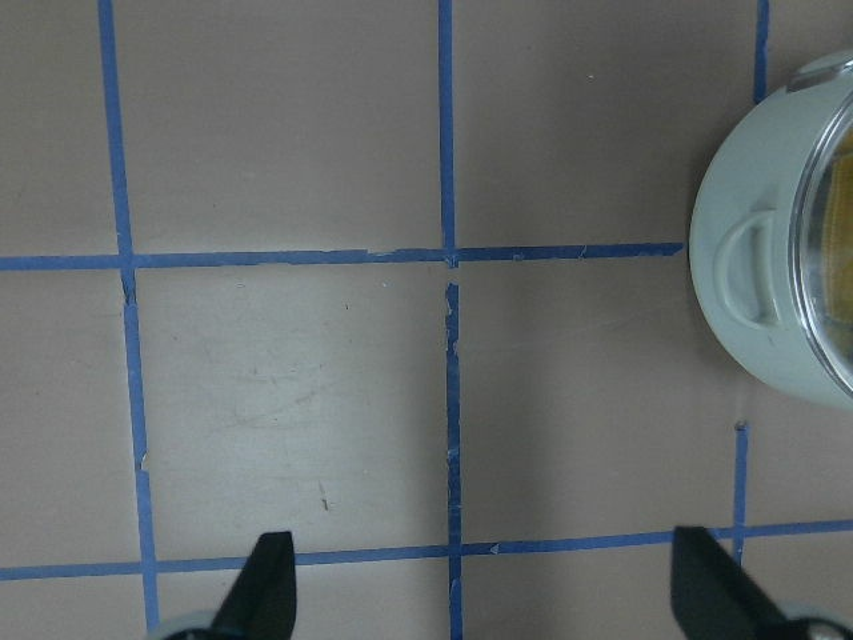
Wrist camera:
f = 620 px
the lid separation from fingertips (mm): 310
